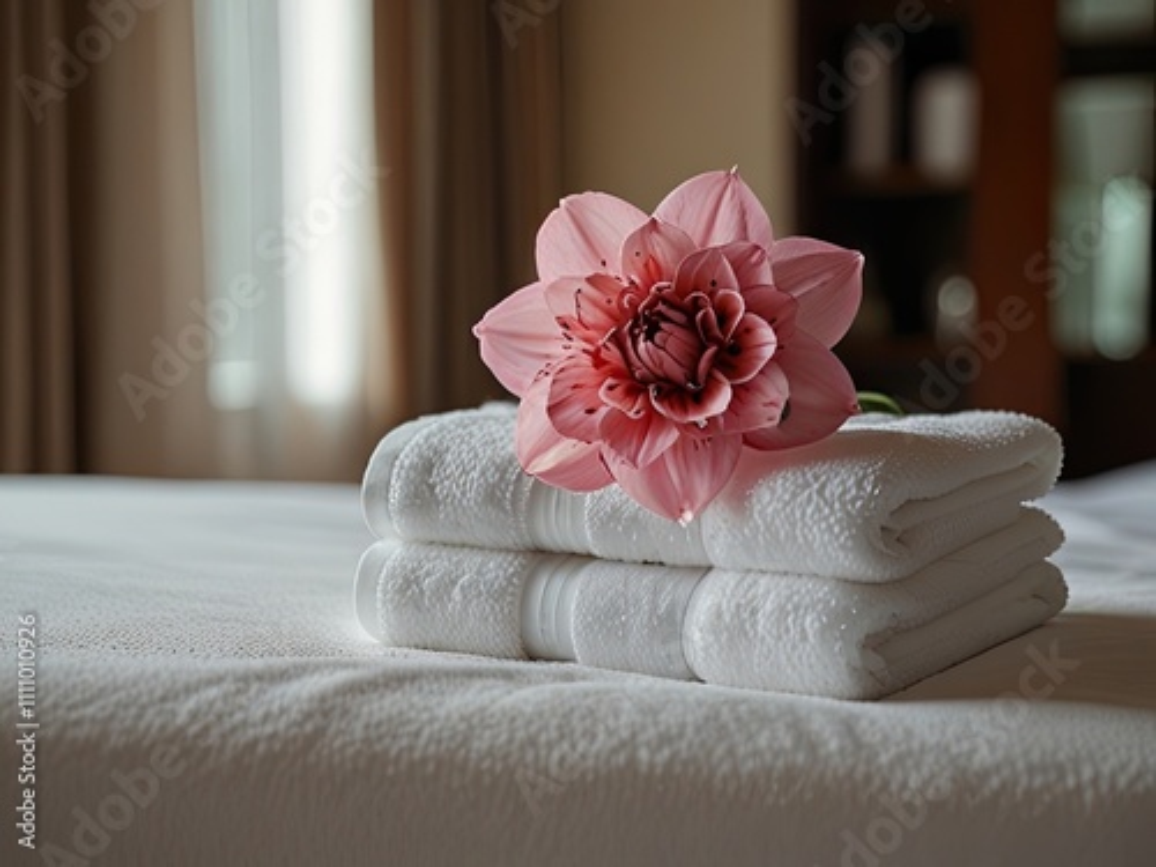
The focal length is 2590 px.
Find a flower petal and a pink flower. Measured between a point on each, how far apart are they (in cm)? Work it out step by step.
Flower petal: pixel (680, 477), depth ≈ 117.2 cm
Pink flower: pixel (673, 343), depth ≈ 116.8 cm
Gap across the image ≈ 6.1 cm
Depth gap = 117.2 - 116.8 = 0.4 cm
Straight-line distance = √(gap across the image² + depth gap²) = √(6.1² + 0.4²) = 6.1 cm
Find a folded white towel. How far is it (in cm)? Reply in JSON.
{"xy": [717, 613], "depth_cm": 117.4}
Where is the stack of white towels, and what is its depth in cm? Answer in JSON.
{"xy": [738, 572], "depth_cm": 118.8}
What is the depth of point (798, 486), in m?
1.17
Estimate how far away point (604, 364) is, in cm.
118.3
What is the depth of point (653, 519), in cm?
119.9
